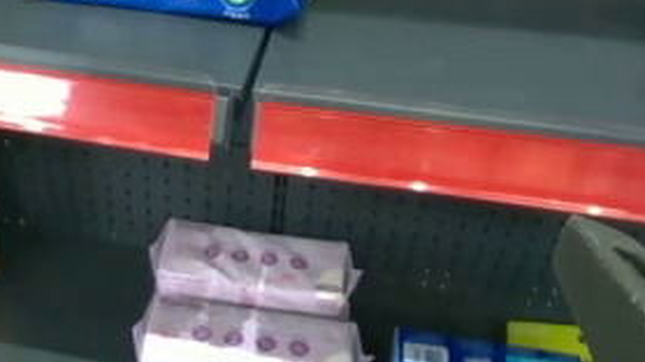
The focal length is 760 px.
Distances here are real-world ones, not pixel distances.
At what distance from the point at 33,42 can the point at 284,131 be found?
160 mm

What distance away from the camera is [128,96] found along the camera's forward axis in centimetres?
44.0

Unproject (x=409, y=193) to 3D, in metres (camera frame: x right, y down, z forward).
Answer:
(0.086, 0.015, 0.819)

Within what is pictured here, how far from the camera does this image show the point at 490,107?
1.487 ft

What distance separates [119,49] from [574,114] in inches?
10.34

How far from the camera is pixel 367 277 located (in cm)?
88.5

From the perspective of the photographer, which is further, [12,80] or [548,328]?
[548,328]

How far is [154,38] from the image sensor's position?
0.480 metres

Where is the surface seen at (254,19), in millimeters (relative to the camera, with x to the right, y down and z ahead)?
(-46, -103, 508)

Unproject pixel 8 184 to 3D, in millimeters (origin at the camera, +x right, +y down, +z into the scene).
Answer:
(-366, 2, 856)

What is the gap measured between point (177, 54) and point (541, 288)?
1.823ft

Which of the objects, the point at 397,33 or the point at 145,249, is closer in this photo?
the point at 397,33

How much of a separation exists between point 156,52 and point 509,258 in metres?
0.515

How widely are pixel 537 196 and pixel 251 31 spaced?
0.205m

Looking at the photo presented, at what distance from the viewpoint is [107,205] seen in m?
0.862

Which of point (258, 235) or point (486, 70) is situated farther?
point (258, 235)

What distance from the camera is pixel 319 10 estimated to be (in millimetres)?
547

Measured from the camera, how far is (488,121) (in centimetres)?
43.8

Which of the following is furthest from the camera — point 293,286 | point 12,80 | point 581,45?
point 293,286

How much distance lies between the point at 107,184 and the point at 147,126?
16.77 inches

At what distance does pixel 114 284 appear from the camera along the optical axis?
83.0 cm

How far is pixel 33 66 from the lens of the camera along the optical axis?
437 mm

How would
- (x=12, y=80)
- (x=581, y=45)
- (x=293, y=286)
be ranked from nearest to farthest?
(x=12, y=80), (x=581, y=45), (x=293, y=286)
